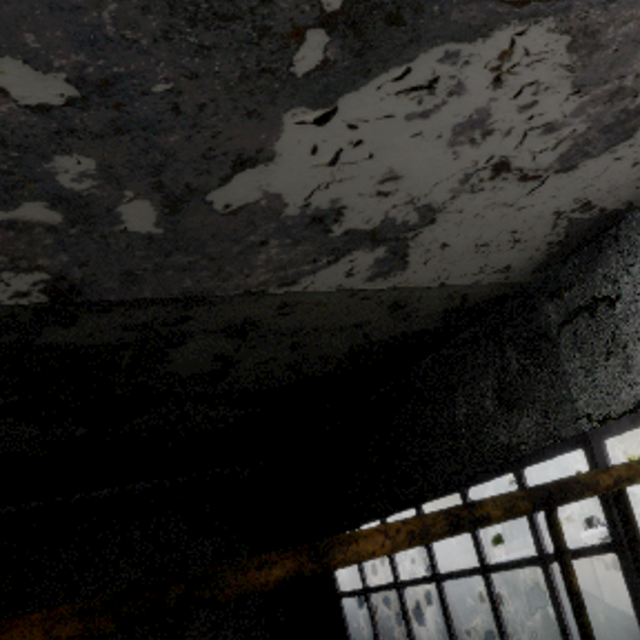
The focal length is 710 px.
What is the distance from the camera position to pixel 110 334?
676cm

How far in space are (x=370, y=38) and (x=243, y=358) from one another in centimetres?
505

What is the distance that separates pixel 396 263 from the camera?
6551mm

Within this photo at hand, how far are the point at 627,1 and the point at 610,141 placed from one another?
1541mm

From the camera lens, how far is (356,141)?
456 centimetres

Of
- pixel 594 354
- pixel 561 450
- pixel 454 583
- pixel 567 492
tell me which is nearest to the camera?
pixel 567 492

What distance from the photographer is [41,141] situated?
405 centimetres

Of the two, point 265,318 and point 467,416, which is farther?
point 467,416

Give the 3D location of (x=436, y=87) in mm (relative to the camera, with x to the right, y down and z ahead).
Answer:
(709, -1329, 4184)

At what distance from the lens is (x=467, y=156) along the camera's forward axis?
4982mm

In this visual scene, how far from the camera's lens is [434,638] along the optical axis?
61.9ft

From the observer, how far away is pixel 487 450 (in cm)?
893

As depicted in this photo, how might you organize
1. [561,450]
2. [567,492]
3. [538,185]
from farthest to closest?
[561,450] → [538,185] → [567,492]

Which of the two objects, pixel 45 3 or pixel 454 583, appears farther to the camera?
pixel 454 583

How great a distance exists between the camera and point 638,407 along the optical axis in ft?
21.7

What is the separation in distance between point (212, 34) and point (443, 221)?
2.85 meters

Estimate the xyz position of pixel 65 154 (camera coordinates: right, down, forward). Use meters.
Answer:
(-1.30, -0.86, 4.19)

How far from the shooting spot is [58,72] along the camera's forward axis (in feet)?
11.8

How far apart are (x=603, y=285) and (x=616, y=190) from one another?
4.28 ft

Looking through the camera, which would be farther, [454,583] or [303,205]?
[454,583]

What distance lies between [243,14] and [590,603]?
17.5m

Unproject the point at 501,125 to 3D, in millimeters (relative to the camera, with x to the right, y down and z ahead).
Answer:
(1228, -1272, 4683)

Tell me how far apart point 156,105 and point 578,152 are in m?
3.05
